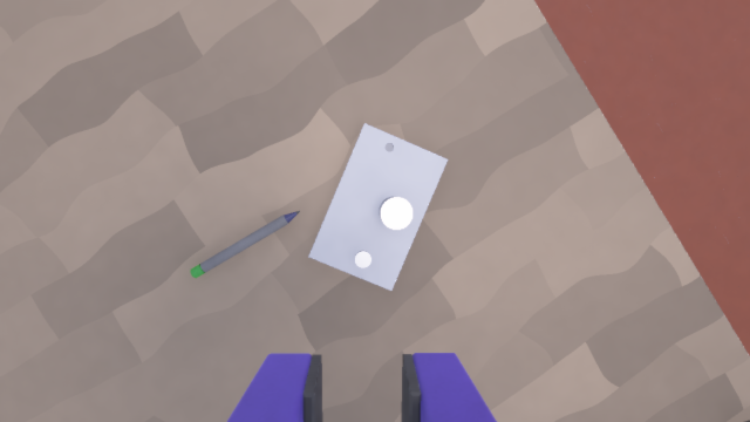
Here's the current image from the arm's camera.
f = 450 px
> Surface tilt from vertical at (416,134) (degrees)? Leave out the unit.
90
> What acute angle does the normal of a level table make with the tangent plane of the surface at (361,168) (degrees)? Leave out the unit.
90
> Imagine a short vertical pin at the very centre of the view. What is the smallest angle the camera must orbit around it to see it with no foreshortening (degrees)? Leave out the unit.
85
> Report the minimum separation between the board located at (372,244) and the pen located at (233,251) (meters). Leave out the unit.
0.024
